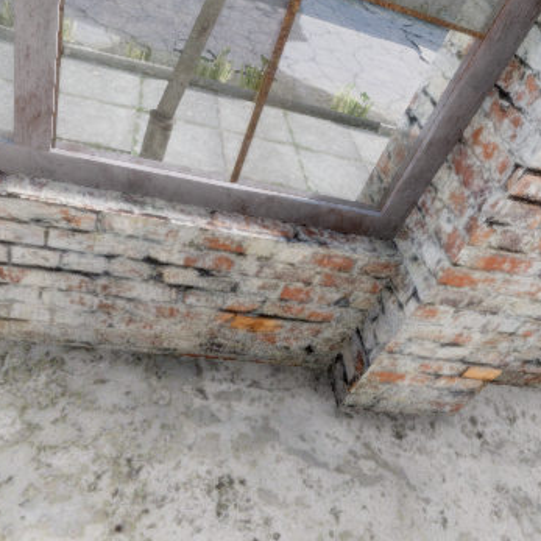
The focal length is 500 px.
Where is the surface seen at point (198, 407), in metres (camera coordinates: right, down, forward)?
(-0.28, 0.53, 1.96)

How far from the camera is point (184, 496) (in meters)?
1.71

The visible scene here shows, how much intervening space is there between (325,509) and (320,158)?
5150mm

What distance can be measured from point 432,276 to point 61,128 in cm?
449

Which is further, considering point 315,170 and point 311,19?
point 311,19

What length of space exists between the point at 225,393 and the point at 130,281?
628 millimetres

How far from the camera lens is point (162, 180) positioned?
161 centimetres

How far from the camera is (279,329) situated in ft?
6.77

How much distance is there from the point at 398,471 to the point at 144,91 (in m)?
5.54

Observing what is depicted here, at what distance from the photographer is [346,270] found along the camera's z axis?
6.11 feet

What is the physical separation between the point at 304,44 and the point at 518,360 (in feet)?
28.3

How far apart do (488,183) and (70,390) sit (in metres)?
1.59

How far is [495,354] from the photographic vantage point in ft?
6.68

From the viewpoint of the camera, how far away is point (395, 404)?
2223mm

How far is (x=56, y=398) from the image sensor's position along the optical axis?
1.79 meters

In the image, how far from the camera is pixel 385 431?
2184 mm

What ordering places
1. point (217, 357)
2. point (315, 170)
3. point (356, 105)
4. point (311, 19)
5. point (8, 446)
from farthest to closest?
1. point (311, 19)
2. point (356, 105)
3. point (315, 170)
4. point (217, 357)
5. point (8, 446)

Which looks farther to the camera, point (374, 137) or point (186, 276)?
point (374, 137)

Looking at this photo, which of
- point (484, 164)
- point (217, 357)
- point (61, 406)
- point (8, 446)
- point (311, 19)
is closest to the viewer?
point (484, 164)

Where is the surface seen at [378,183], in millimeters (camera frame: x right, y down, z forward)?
(451, -373, 2111)

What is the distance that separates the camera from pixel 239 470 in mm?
1839

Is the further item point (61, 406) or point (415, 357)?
point (415, 357)

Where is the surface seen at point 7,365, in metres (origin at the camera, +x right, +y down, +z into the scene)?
(-0.97, 0.35, 1.81)
